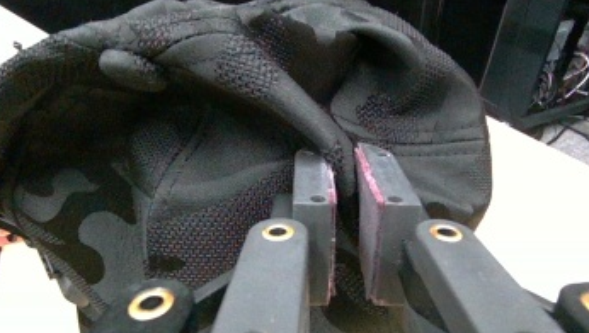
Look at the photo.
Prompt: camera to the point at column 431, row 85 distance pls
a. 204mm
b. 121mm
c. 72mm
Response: b

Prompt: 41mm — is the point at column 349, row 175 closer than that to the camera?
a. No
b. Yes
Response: a

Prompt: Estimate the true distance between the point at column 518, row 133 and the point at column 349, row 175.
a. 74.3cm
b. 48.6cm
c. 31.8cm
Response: b

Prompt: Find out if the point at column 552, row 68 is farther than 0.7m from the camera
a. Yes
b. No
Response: a

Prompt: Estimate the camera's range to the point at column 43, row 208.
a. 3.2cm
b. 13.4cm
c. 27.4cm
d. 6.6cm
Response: b

